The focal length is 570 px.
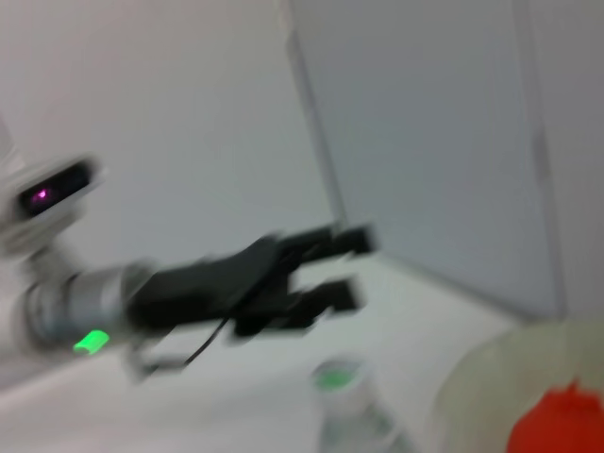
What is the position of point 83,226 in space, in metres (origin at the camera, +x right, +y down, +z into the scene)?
(-0.298, -0.002, 0.764)

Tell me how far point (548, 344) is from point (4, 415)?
61.6cm

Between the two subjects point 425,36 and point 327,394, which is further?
point 425,36

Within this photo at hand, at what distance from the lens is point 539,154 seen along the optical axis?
0.50 meters

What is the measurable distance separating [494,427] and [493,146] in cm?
25.0

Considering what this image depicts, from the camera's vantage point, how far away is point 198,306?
38.0 centimetres

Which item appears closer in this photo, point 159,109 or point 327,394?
point 327,394

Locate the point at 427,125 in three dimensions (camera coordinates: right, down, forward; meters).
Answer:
(0.127, -0.110, 0.611)

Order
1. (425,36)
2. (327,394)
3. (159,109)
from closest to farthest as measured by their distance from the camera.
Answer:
1. (327,394)
2. (425,36)
3. (159,109)

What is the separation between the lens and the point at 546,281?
55.5 cm

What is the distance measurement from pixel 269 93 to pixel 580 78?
476 millimetres

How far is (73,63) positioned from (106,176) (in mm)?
144

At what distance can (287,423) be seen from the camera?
0.55m

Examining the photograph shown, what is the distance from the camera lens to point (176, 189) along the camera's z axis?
31.55 inches

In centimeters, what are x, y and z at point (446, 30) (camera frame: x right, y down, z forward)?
(12.7, -18.1, 52.9)

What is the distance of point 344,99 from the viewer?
0.74 metres

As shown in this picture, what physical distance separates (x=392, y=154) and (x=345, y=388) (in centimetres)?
44.9

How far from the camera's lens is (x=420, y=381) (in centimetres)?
56.2

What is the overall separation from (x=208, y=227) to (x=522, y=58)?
504mm

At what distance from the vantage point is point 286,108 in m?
0.84

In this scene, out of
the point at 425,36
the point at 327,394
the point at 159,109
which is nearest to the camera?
the point at 327,394

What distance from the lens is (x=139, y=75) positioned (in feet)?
2.45
